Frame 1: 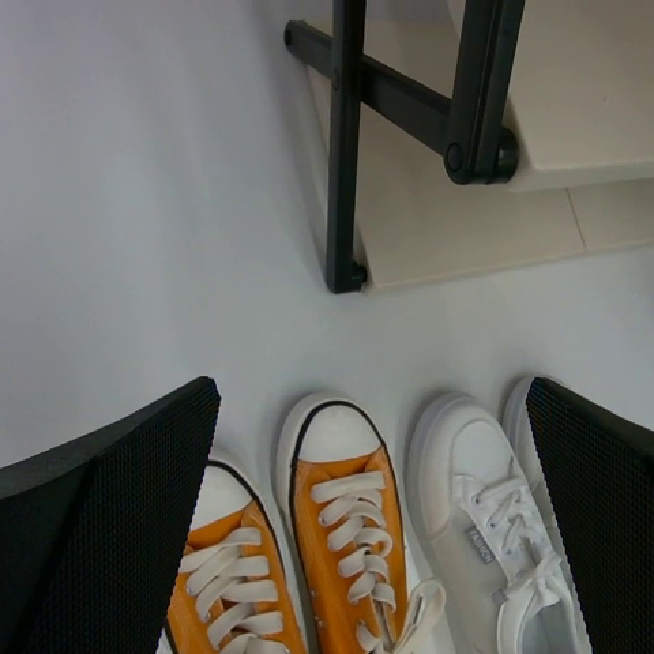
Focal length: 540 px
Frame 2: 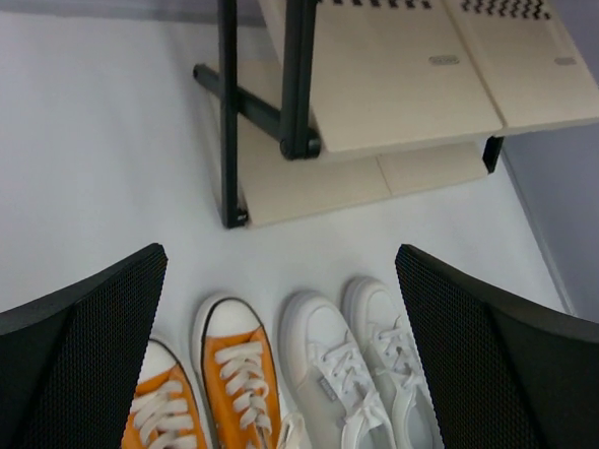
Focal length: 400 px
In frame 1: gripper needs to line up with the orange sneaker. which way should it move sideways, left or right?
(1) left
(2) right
1
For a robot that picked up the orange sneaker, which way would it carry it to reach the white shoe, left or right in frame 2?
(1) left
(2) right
2
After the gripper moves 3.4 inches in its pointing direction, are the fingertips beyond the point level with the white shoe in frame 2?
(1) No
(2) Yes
1
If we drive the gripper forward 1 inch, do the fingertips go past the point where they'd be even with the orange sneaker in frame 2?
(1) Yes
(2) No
2
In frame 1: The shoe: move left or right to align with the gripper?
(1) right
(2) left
1
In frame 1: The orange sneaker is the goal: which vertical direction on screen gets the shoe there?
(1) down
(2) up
1
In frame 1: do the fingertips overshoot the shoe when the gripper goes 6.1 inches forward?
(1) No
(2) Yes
2
